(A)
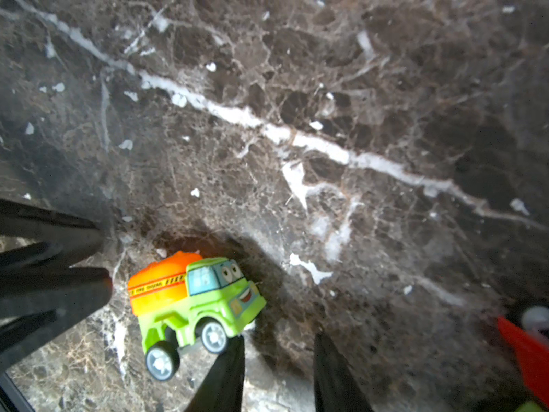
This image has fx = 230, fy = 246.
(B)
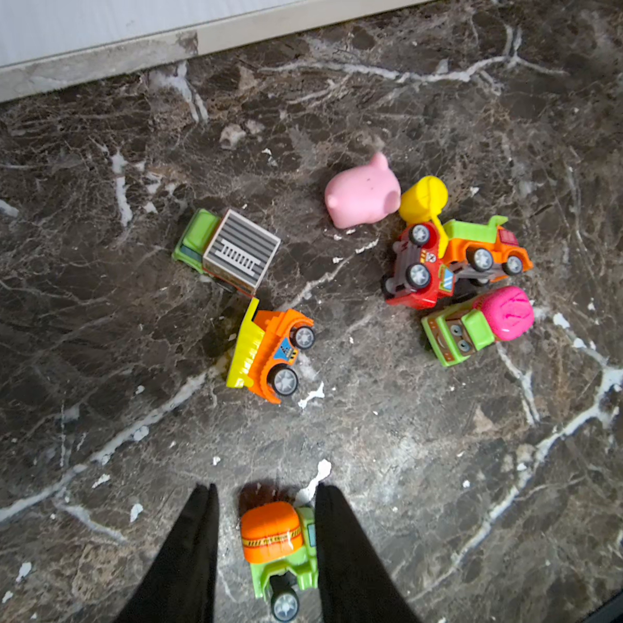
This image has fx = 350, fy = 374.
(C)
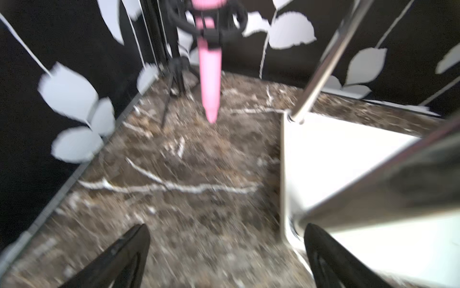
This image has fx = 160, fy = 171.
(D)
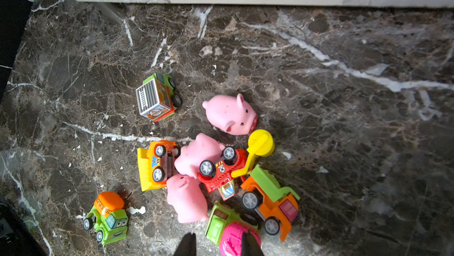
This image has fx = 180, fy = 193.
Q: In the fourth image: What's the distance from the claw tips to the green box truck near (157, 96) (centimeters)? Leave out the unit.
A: 13.0
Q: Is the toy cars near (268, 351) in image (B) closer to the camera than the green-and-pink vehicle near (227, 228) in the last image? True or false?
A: False.
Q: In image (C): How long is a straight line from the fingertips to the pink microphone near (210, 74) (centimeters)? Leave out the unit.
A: 20.5
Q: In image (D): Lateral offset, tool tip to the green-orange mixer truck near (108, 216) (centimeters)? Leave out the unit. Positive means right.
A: -12.1
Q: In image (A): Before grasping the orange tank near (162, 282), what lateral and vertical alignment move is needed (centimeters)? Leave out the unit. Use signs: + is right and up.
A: [-4.5, 2.5]
